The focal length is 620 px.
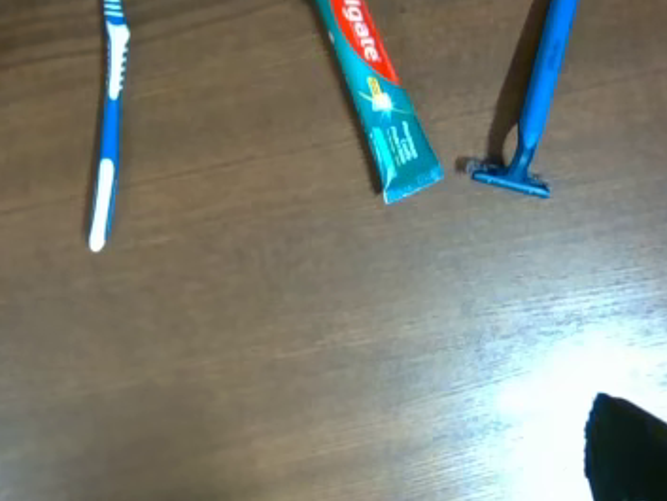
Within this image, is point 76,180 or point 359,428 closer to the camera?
point 76,180

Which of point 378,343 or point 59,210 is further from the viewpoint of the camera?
point 378,343

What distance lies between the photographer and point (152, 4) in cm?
30.4

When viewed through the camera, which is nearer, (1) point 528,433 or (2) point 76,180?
(2) point 76,180

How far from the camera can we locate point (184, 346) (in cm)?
33.4

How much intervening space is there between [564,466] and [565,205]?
5.72 inches

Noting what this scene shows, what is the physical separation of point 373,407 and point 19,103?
0.833ft

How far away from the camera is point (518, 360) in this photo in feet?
1.164

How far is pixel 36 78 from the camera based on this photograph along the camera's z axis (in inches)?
11.91

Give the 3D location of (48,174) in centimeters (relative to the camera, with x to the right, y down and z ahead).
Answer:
(-15.4, -4.0, 31.1)

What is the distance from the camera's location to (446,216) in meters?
0.338

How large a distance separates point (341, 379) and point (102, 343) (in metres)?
0.133

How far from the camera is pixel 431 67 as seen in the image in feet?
1.066

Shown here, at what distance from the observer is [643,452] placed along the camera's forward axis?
86mm

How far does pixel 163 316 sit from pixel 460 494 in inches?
7.61

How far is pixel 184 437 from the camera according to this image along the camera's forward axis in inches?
13.45

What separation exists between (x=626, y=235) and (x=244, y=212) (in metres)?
0.204

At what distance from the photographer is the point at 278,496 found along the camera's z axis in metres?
0.353

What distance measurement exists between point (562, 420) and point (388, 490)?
103 mm

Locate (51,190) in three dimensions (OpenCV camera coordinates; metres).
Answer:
(-0.152, -0.032, 0.312)

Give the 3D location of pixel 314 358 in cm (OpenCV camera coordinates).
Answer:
(-1.2, 5.9, 34.2)
